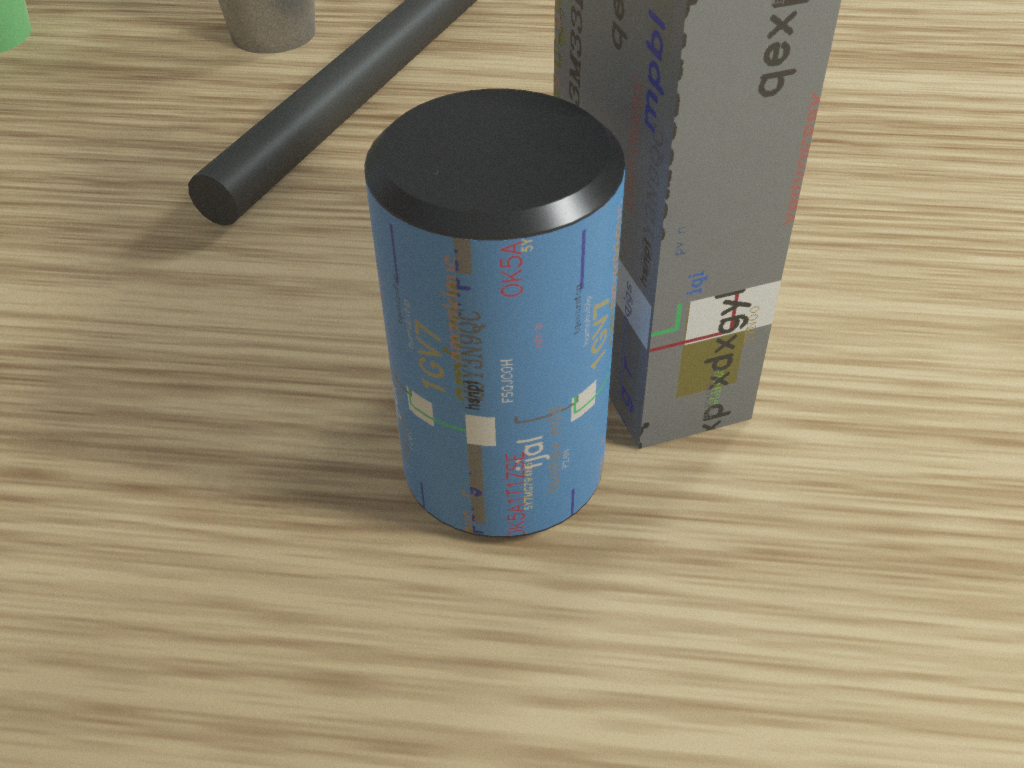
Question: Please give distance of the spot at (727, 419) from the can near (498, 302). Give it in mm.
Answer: 131 mm

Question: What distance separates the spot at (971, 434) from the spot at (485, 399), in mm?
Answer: 181 mm

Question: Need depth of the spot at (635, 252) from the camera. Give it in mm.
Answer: 308 mm

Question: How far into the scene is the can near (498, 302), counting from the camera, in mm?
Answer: 252 mm

